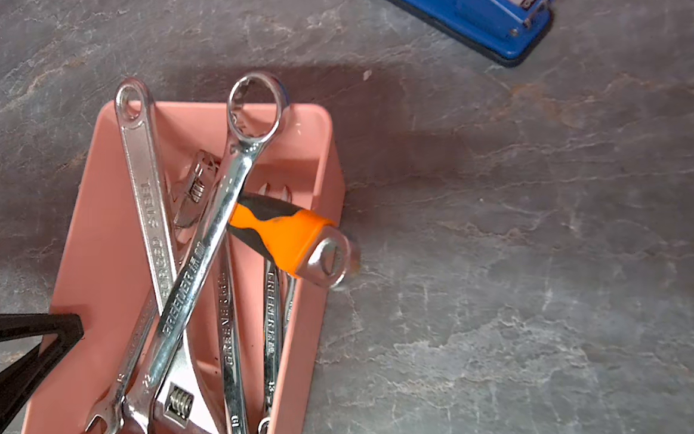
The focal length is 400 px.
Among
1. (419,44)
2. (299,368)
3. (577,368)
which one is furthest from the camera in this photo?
(419,44)

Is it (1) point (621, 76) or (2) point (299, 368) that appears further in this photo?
(1) point (621, 76)

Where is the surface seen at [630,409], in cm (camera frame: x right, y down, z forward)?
(13.9, 9.2, 22.8)

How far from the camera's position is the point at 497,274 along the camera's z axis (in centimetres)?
25.5

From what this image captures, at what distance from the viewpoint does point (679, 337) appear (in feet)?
0.764

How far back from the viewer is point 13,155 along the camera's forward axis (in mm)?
362

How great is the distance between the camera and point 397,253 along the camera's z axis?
0.879 feet

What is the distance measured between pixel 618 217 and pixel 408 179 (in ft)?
0.363

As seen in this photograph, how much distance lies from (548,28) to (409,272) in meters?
0.159

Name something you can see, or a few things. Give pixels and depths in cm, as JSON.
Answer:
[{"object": "adjustable wrench", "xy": [148, 213], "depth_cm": 23.2}, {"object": "long combination wrench", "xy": [196, 274], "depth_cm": 22.6}, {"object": "orange-and-black tool handle", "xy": [284, 230], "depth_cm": 18.1}]

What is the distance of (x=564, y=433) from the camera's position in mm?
230

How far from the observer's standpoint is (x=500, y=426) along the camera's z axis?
0.235 m

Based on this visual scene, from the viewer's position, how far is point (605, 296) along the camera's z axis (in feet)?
0.795

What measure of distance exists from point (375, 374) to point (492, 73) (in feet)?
0.626

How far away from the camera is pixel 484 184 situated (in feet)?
0.880

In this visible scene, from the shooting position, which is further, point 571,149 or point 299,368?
point 571,149

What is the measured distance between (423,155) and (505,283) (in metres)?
0.088

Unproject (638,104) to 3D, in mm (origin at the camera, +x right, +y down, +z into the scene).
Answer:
(155, -55, 263)
